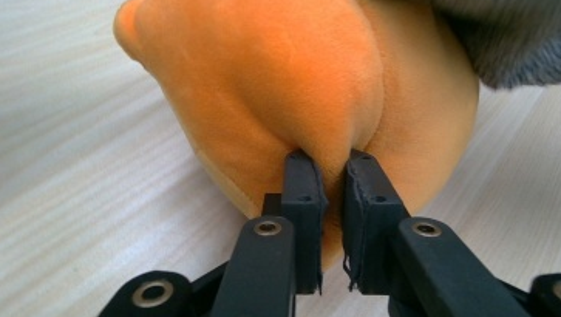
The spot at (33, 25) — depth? I'd estimate 8.8 in.
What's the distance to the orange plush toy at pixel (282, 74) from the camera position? Looks like 3.4 in.
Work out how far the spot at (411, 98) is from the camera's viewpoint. Roughly 3.8 in.
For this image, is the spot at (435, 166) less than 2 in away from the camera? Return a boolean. False
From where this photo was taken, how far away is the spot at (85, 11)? About 9.5 in from the camera.
